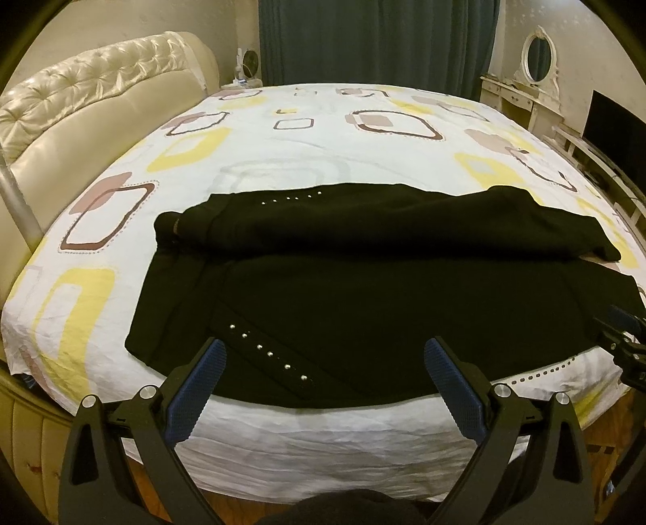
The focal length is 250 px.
Input: Which one is closer up, the spot at pixel column 235, row 167 or the spot at pixel column 446, row 281? Use a full sentence.
Output: Measured from the camera, the closer of the spot at pixel column 235, row 167 and the spot at pixel column 446, row 281 is the spot at pixel column 446, row 281.
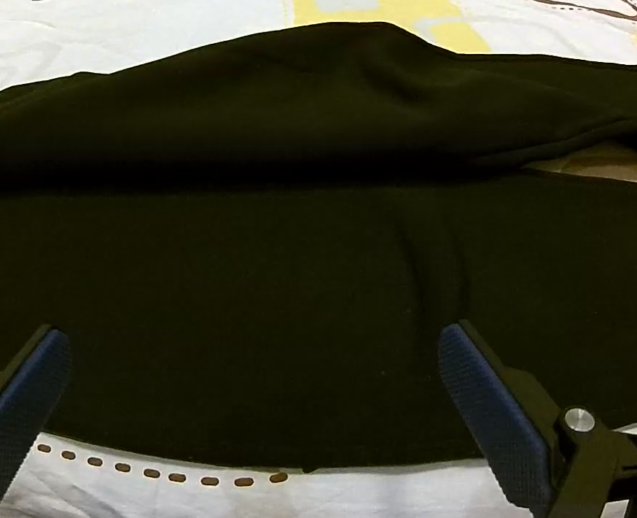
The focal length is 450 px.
Input: Which one is closer up, the spot at pixel column 185, row 422 or the spot at pixel column 79, row 106? Use a full sentence.
Output: Measured from the camera, the closer of the spot at pixel column 185, row 422 and the spot at pixel column 79, row 106 is the spot at pixel column 185, row 422.
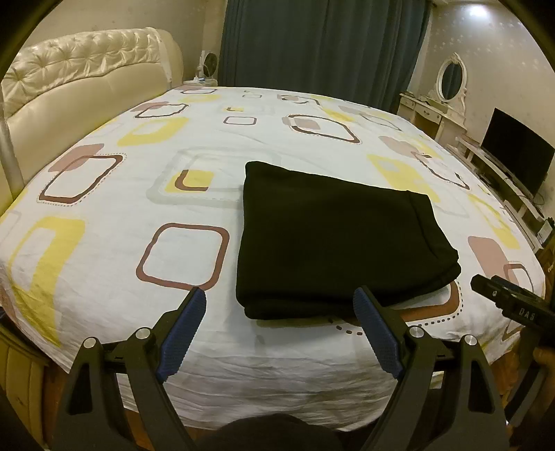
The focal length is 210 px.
Input: Which one is closer up, the spot at pixel column 225, row 209 or the spot at pixel column 421, row 171? Use a full sentence.
Output: Measured from the camera, the closer of the spot at pixel column 225, row 209 and the spot at pixel column 421, row 171 is the spot at pixel column 225, row 209.
